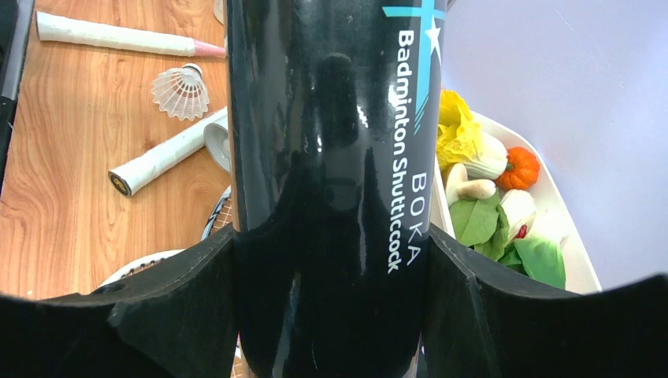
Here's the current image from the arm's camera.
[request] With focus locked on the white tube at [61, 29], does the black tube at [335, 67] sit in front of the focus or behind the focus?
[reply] in front of the focus
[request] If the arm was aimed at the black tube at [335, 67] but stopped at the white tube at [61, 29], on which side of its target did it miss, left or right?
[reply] left
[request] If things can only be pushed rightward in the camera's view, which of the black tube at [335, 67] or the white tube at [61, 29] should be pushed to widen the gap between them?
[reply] the black tube
